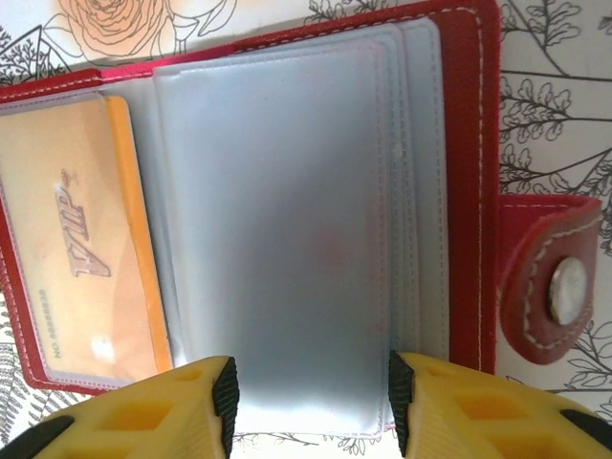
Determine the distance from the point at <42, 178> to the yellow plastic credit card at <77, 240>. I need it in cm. 2.2cm
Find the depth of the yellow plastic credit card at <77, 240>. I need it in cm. 11.4cm
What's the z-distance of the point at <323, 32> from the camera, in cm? 8.4cm
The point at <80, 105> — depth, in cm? 10.3cm
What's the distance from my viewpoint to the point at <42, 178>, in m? 0.112m
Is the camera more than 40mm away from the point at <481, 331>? yes
